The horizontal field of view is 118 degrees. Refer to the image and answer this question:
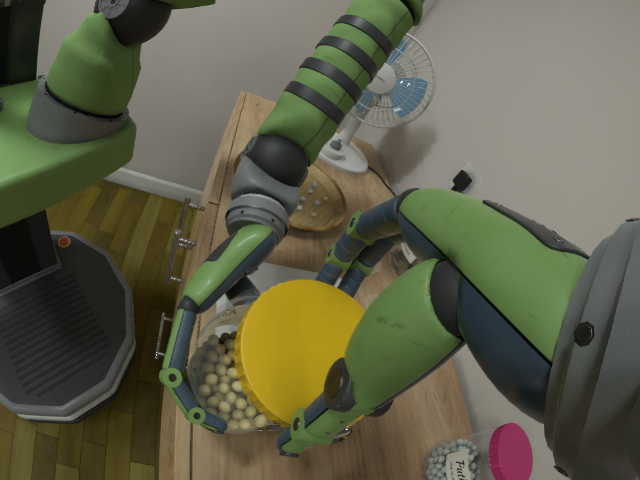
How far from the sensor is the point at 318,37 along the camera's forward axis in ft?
3.34

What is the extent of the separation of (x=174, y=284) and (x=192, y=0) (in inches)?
44.95

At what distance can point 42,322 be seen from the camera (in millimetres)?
620

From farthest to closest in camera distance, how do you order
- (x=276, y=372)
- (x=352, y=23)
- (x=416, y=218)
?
1. (x=352, y=23)
2. (x=276, y=372)
3. (x=416, y=218)

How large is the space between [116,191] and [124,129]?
1194 mm

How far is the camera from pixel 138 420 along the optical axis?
31.62 inches

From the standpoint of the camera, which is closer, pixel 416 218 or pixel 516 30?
pixel 416 218

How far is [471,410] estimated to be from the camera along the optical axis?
489 mm

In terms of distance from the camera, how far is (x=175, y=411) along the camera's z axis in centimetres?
29.3

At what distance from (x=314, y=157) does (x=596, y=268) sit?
13.04 inches

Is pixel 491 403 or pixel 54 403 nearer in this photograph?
pixel 491 403

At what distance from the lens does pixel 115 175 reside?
4.388 feet

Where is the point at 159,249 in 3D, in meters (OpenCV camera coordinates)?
(-0.729, 0.043, 1.285)

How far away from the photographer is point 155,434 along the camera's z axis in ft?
2.63

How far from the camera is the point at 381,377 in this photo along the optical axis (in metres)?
0.09

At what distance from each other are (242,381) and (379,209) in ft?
0.39

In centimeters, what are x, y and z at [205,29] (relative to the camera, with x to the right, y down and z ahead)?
(-43.3, -79.6, 93.4)

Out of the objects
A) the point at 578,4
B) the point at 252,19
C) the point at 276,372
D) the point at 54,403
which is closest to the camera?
the point at 276,372

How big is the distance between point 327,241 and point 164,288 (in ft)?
2.97

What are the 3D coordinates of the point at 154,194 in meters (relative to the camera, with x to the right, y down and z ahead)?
(-0.867, -0.238, 1.462)

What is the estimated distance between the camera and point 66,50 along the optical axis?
26.1 centimetres

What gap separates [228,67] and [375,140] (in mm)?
652

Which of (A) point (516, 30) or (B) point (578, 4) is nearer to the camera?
(B) point (578, 4)
